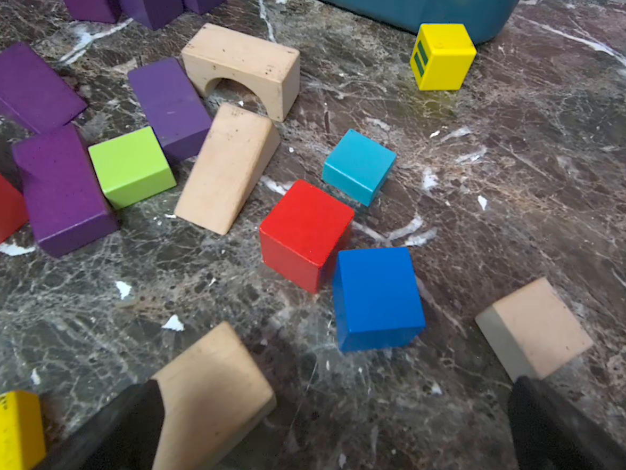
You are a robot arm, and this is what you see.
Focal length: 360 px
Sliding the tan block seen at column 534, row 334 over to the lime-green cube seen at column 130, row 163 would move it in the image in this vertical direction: up.
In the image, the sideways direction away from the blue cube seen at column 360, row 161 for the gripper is left.
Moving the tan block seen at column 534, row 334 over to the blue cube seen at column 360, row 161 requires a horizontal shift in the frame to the left.
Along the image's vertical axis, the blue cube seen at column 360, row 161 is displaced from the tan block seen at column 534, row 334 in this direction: up.
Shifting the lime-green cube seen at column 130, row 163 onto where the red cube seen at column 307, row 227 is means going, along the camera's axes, 0.088 metres right, 0.027 metres down and 0.028 metres back.
